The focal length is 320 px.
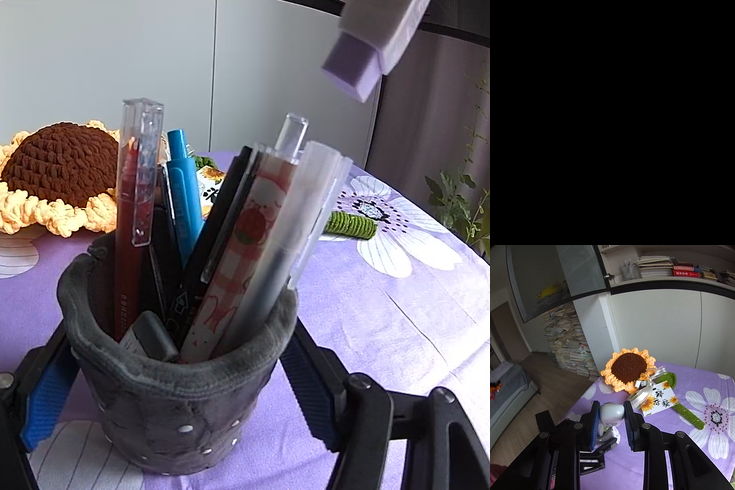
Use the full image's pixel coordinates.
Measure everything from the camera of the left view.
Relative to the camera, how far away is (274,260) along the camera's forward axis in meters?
0.079

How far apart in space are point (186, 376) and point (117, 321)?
1.74 inches

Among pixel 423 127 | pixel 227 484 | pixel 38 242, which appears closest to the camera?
pixel 227 484

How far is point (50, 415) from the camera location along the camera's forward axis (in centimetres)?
6.7

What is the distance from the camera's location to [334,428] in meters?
0.068

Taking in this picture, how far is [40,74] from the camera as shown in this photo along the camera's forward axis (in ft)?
1.418

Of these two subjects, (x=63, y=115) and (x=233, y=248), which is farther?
(x=63, y=115)

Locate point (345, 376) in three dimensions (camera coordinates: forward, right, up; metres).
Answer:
(0.081, 0.030, -0.037)

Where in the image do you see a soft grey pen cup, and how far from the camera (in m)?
(178, 408), 0.068 m

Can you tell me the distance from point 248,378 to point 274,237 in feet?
0.115

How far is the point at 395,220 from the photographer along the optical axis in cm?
37.7

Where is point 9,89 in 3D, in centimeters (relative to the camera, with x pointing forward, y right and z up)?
(41.5, -43.2, 29.9)

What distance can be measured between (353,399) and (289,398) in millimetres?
103

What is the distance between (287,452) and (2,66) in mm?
685

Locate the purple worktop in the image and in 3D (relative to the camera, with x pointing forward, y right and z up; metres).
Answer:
[414, 311], at (0.239, 0.148, -0.056)

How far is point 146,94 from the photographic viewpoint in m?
0.557

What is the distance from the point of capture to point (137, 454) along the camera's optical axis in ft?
0.319

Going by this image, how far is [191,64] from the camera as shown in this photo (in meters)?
0.562

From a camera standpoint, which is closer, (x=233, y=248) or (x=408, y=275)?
(x=233, y=248)
